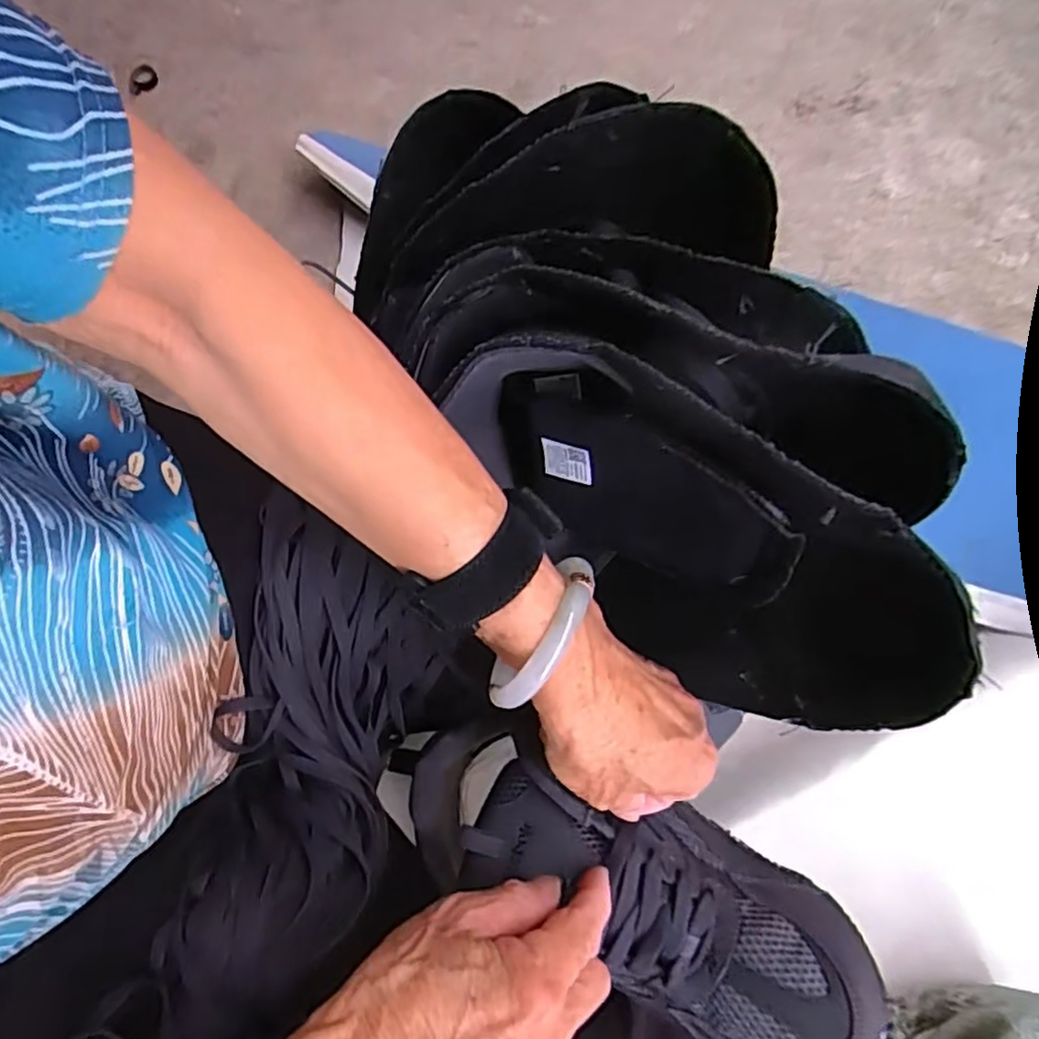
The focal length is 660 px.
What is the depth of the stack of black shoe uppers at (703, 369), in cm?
29.9
